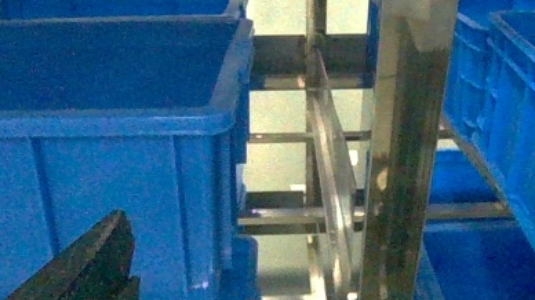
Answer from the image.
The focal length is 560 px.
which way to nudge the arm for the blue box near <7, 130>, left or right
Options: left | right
left
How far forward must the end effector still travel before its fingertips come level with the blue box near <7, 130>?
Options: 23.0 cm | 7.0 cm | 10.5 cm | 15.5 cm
23.0 cm
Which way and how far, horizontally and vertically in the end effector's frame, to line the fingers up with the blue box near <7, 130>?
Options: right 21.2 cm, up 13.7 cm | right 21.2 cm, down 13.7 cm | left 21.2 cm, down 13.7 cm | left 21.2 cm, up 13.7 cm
left 21.2 cm, down 13.7 cm
